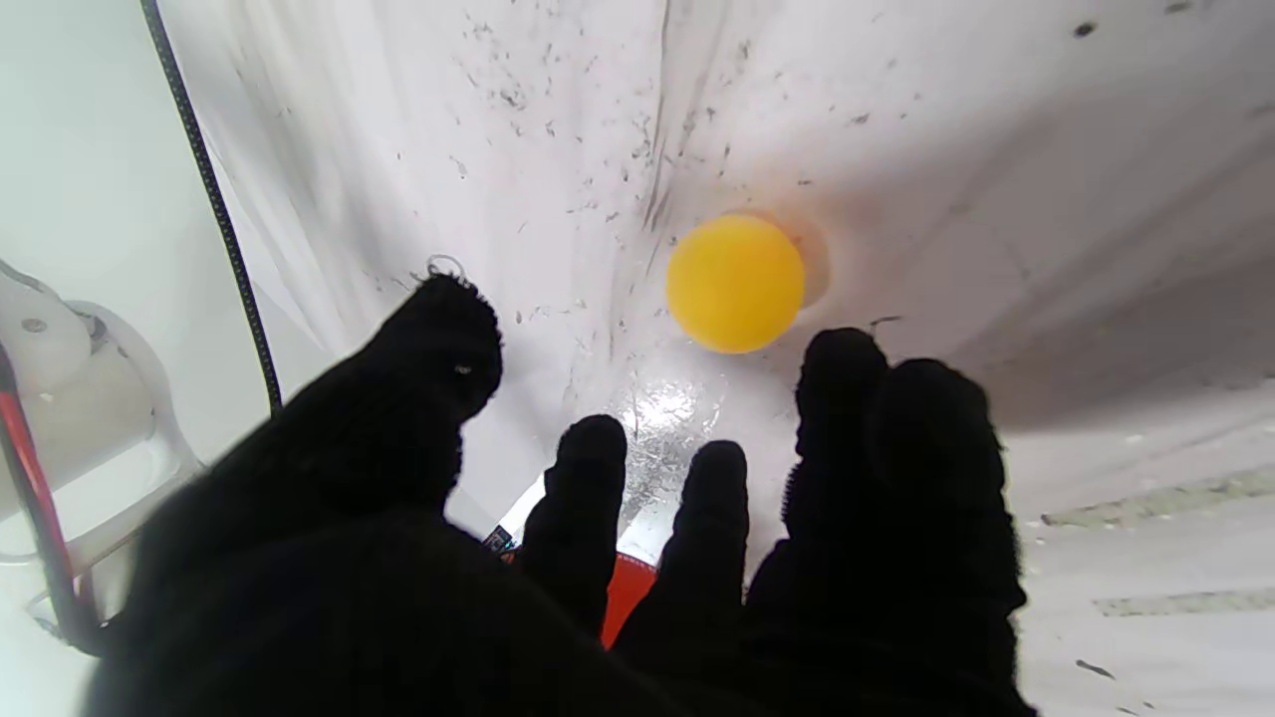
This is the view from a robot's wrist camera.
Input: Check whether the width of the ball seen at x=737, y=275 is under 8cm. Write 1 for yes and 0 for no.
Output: 1
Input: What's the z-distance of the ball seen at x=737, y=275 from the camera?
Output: The ball seen at x=737, y=275 appears at a camera distance of 141mm.
